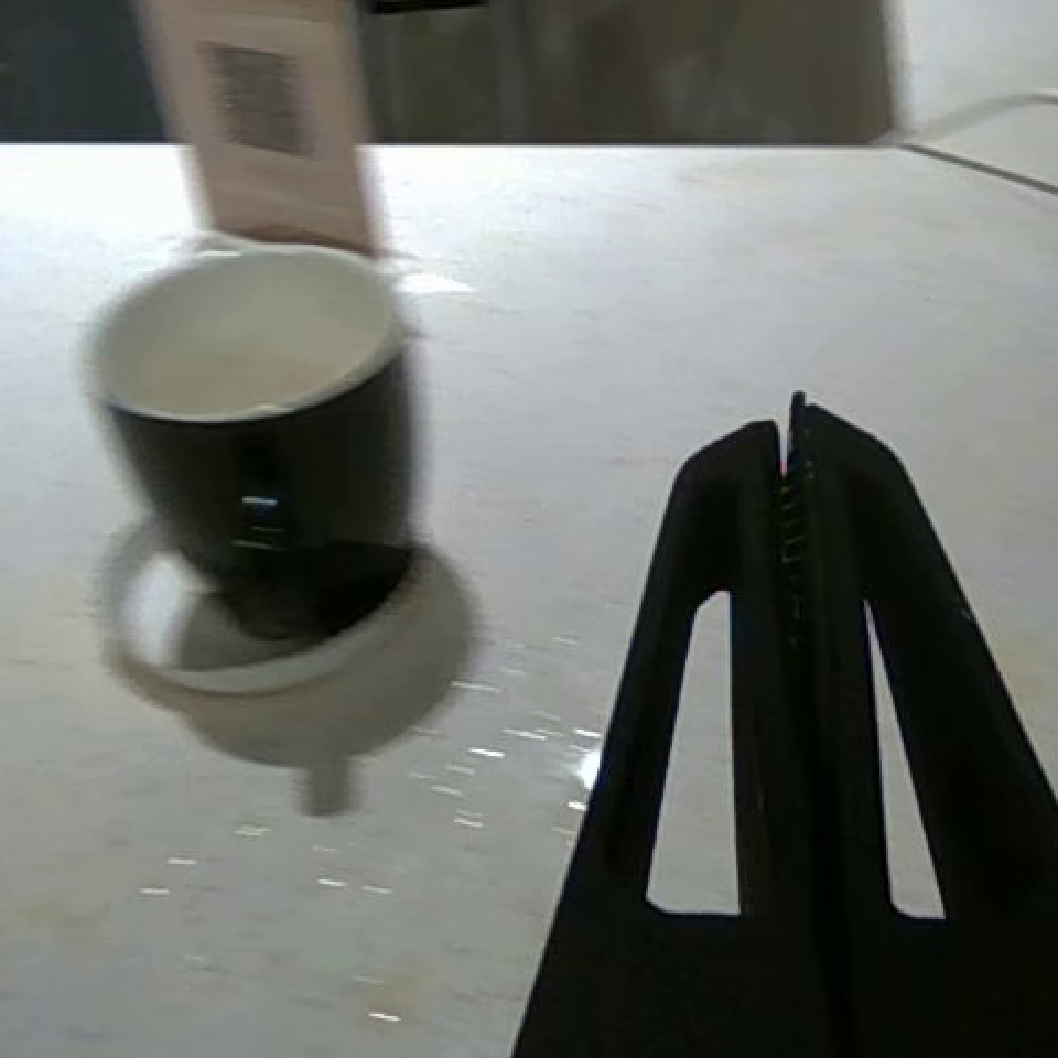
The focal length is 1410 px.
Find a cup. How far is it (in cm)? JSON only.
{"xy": [250, 351], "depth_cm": 42.7}
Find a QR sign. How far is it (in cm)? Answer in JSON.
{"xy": [258, 87], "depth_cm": 55.8}
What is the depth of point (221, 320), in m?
0.43
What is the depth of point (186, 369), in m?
0.42
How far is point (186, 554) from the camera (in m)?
0.41
